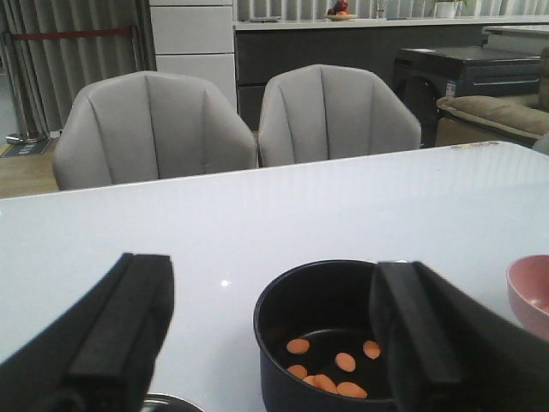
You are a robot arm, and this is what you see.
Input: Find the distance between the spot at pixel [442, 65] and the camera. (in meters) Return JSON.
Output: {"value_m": 2.052}
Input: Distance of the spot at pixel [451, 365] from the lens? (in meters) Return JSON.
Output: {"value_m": 0.077}
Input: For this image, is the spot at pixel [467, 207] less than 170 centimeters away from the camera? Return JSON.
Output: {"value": true}
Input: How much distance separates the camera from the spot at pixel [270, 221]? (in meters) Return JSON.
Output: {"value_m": 0.711}
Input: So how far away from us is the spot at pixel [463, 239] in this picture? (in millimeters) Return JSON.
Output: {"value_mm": 647}
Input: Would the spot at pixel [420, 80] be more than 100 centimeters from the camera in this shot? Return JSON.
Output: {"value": true}
